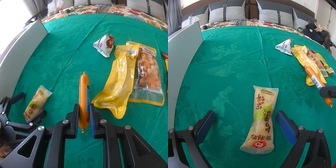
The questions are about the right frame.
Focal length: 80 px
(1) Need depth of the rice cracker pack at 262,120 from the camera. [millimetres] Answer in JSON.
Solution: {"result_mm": 86}
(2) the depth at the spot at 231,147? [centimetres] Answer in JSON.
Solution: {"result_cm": 8.0}
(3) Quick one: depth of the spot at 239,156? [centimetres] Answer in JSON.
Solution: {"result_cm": 7.3}
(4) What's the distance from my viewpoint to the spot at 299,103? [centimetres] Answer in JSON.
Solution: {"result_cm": 12.6}
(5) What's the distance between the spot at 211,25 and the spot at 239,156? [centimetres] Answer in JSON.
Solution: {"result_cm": 118.1}
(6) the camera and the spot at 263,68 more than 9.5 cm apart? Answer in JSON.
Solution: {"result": true}
